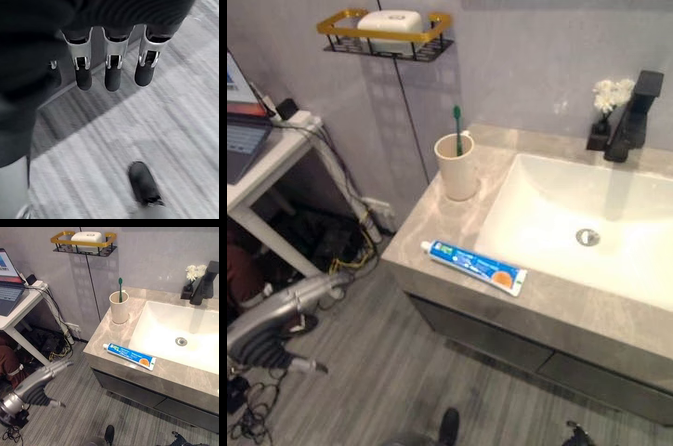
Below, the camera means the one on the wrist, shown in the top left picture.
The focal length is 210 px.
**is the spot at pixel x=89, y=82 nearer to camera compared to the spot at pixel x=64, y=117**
Yes.

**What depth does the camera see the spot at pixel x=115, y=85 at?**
7.7in.

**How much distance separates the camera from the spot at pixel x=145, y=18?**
3.5in.

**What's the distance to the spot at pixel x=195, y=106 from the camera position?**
23.8in.

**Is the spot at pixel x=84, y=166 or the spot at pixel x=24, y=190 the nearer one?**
The spot at pixel x=24, y=190.

